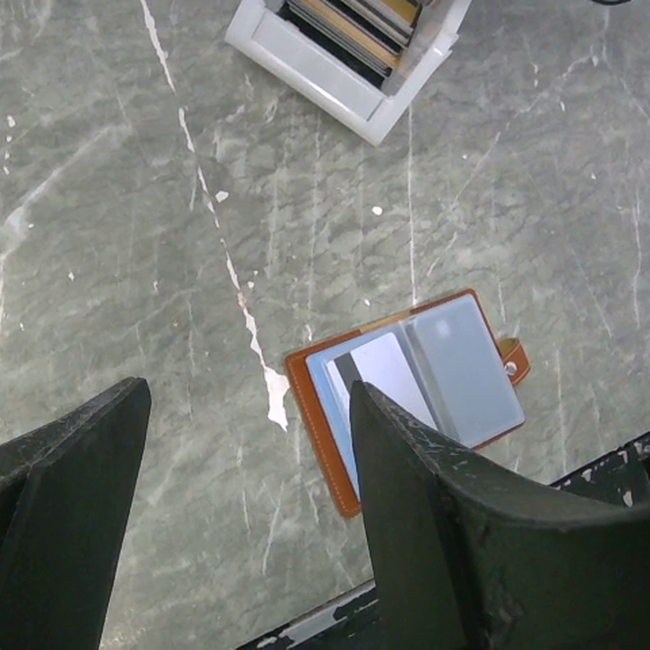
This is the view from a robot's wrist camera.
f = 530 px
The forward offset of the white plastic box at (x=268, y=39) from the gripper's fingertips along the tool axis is 0.27 m.
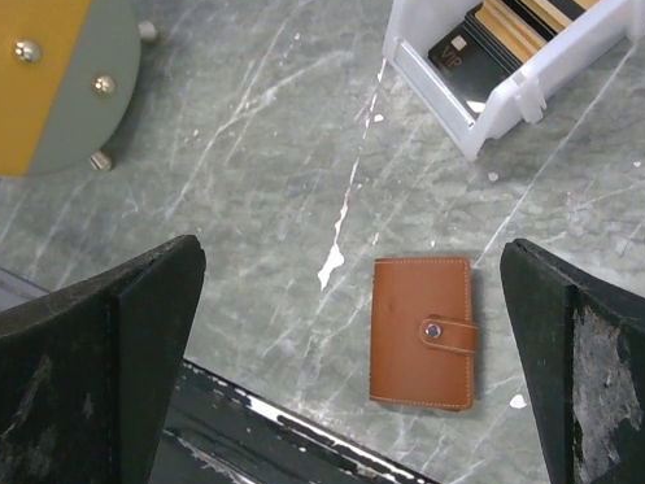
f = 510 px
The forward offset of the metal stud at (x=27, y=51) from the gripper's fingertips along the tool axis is 0.29 m.
